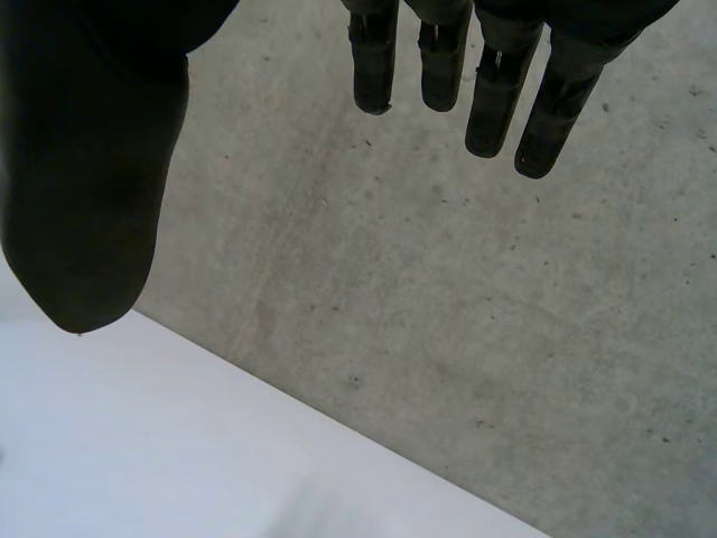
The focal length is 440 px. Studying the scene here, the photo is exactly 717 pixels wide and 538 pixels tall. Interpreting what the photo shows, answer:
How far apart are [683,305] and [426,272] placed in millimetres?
352

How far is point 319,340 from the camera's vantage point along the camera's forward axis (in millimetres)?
716

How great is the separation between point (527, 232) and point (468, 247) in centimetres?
8.4

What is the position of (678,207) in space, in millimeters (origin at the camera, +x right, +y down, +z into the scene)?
(436, -77, 589)

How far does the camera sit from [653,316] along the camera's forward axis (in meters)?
0.606

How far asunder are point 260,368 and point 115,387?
0.234 m

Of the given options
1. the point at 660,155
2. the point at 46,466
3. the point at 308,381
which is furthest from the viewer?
the point at 308,381

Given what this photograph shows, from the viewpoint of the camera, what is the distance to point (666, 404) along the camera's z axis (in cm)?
61.1

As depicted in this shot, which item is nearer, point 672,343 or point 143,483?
point 143,483

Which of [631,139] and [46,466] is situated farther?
[631,139]

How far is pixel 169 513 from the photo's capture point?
0.426 m

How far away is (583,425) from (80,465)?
25.14 inches

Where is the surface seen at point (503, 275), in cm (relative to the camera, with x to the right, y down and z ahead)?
(21.8, 1.4, 64.6)

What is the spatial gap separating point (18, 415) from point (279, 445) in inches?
11.71

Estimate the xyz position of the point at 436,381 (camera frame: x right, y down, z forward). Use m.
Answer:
(0.126, 0.179, 0.679)

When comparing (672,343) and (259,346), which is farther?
(259,346)

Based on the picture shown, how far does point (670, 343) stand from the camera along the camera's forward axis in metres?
0.604

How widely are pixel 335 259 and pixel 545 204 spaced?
32.0 cm

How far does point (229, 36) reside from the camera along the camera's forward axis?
0.715 meters

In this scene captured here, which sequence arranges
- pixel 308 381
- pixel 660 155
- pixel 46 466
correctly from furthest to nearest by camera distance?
pixel 308 381
pixel 660 155
pixel 46 466

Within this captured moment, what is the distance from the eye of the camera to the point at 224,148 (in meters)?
0.730

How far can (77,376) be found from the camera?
0.550 meters

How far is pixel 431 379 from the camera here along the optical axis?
0.680 m
